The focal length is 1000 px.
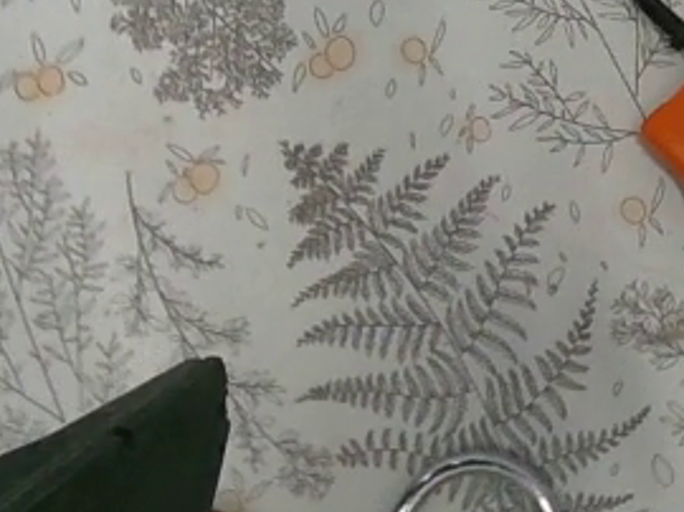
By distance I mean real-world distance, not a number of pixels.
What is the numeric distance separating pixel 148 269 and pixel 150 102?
5.5 cm

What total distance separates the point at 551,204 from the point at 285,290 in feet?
0.29

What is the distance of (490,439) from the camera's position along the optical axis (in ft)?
1.03

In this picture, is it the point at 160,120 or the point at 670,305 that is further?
the point at 160,120

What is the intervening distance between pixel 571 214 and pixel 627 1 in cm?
7.2

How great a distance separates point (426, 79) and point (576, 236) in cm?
7.0

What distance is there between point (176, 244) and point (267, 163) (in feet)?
0.13

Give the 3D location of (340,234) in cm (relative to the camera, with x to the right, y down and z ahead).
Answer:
(0.0, -0.7, 32.6)

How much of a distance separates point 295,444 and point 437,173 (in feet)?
0.32

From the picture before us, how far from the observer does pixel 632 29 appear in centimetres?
31.3

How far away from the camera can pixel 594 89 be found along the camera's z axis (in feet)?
1.03

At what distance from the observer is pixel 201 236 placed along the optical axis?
333 mm

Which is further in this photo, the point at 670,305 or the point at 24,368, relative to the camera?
the point at 24,368

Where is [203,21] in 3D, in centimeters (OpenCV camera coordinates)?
(-4.4, -7.7, 33.8)

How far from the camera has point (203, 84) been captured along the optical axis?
337 mm

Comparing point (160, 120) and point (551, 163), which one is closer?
point (551, 163)

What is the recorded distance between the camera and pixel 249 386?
1.075 ft

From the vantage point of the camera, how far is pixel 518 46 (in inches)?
12.58

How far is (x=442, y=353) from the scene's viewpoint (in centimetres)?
31.7

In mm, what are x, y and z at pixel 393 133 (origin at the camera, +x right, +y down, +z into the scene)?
(17, -40, 325)

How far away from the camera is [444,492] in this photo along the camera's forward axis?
0.32 metres
